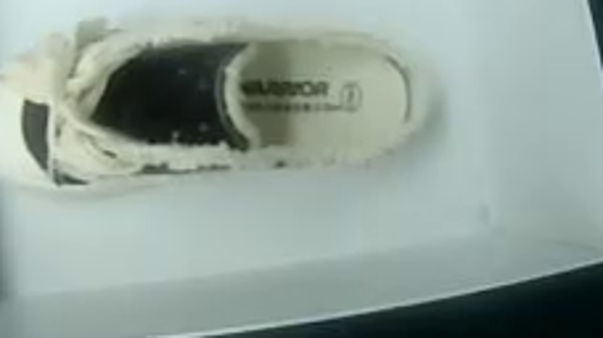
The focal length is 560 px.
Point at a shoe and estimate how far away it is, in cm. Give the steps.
Location: (107, 104)
Edges: (190, 24), (203, 169)
Apparent span = √((203 - 190)² + (169 - 24)²) = 146 px
Physical span ≈ 6.8 cm
Depth = focal length · physical span / apparent span = 560 · 6.8 / 146 = 26.1 cm
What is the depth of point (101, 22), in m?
0.336
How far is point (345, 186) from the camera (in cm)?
34.2
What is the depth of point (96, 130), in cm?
26.2
